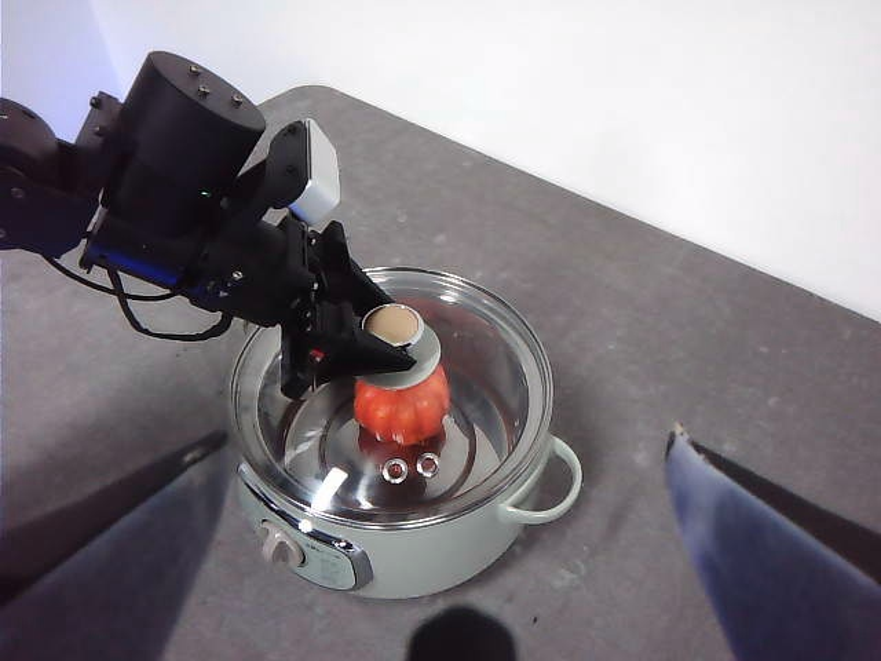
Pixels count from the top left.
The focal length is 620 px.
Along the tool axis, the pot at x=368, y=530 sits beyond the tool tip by 204 mm.
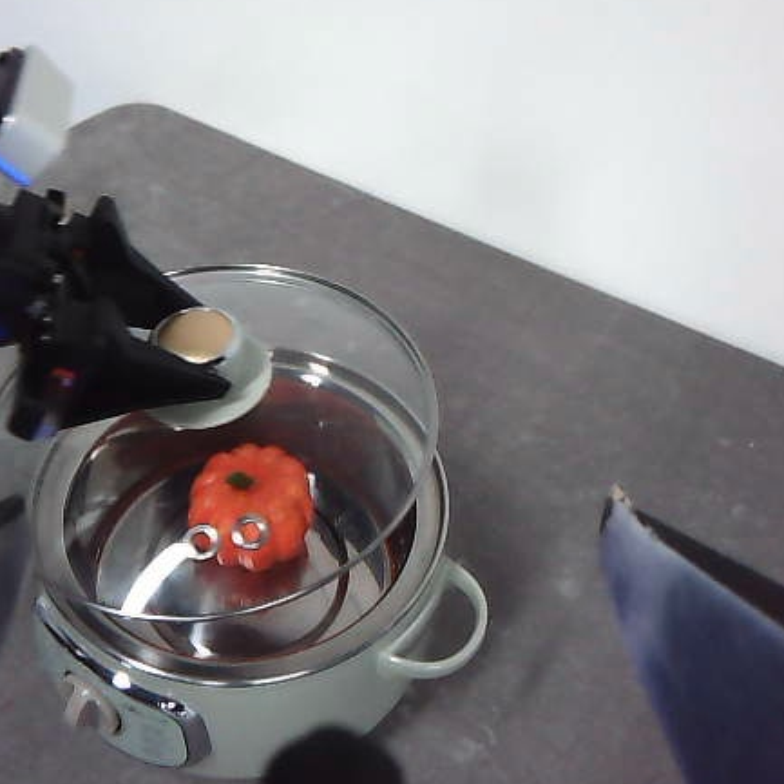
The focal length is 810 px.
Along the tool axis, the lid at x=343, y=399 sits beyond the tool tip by 378 mm.
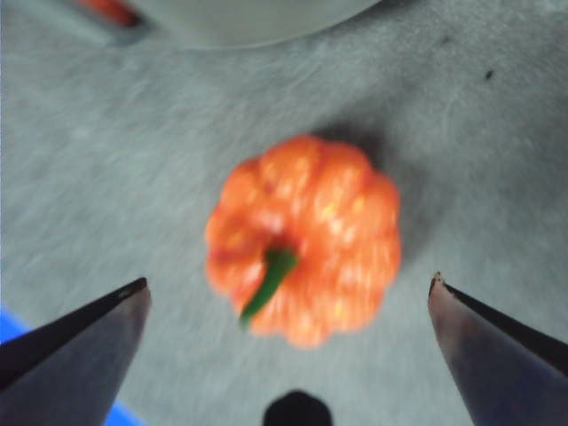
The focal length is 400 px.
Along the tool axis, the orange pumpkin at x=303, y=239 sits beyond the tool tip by 22 mm.
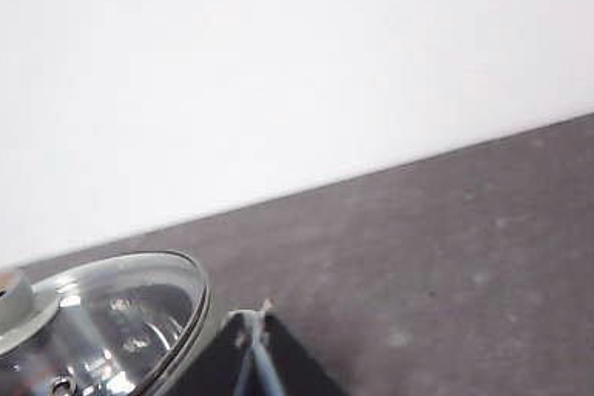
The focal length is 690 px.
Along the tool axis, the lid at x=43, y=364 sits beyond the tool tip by 239 mm.
